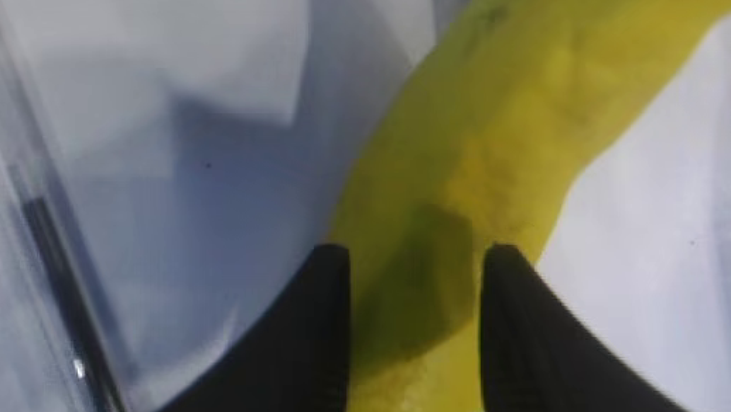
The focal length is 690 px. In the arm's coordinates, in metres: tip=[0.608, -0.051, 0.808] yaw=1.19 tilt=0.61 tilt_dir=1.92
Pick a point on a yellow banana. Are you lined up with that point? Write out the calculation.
Yellow banana: at (546, 108)
Going straight down, the gripper lands at: (417, 295)
Offset right in the picture ≈ 0.016 m
Offset up in the picture ≈ 0.032 m
Picture right, in the arm's axes = (cos(yaw), sin(yaw)) = (cos(1.19), sin(1.19)) = (0.372, 0.928)
Picture up, in the arm's axes = (-sin(yaw), cos(yaw)) = (-0.928, 0.372)
Move = offset right × picture right + offset up × picture up = 0.016 × (0.372, 0.928) + 0.032 × (-0.928, 0.372) = (-0.024, 0.027) m
Target = tip + move = (0.608, -0.051) + (-0.024, 0.027) = (0.584, -0.024) m
Length of the move = √((-0.024)² + 0.027²) = 0.036 m
Lined up (within 0.02 m)? 0.036 ≥ 0.02, so no
